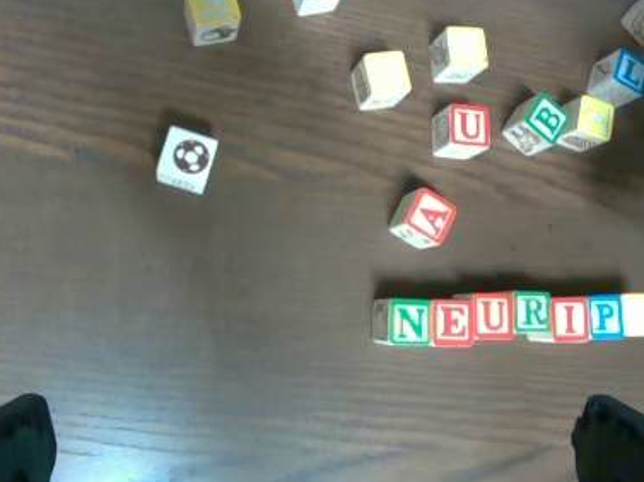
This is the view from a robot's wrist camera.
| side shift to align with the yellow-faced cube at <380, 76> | right by 0.05 m |
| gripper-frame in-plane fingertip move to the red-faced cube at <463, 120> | right by 0.11 m; down by 0.03 m |
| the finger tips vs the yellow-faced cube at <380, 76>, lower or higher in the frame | lower |
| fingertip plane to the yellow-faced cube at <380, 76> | 0.32 m |
